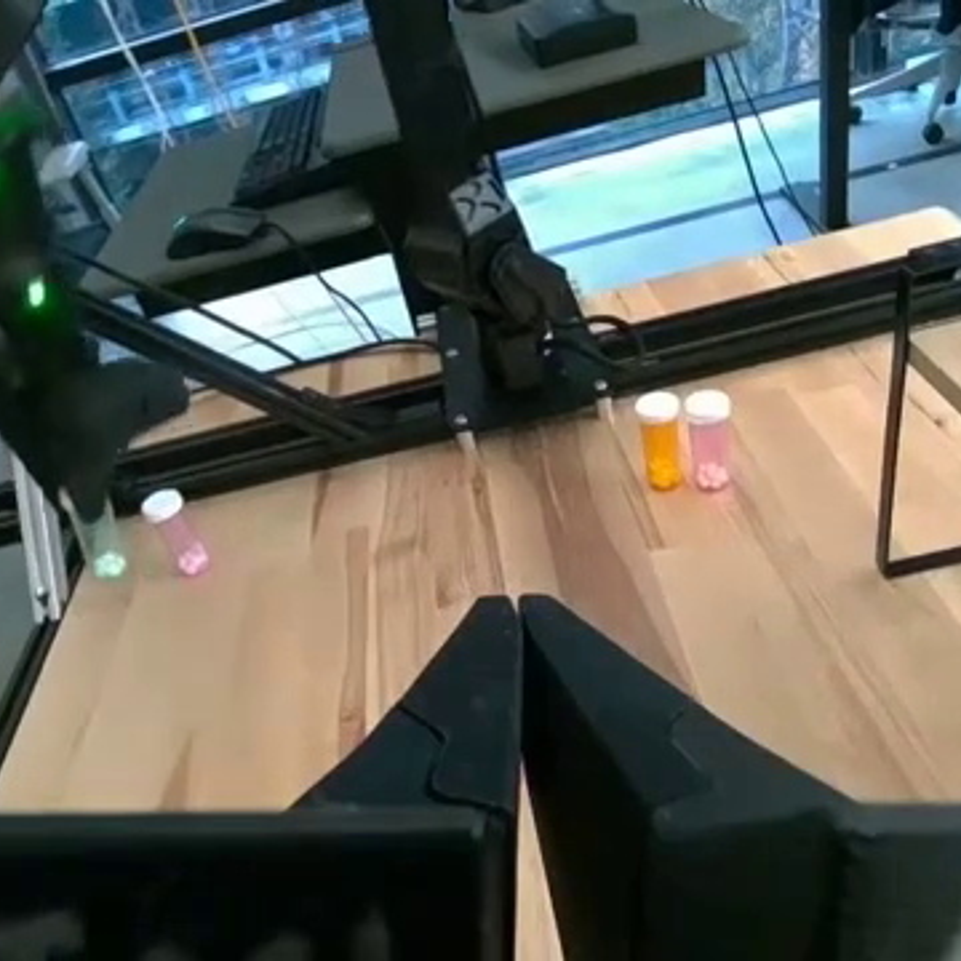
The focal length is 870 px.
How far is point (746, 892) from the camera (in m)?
0.044
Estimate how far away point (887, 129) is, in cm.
299.3
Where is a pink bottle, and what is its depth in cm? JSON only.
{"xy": [164, 508], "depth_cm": 58.3}
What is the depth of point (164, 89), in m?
3.256
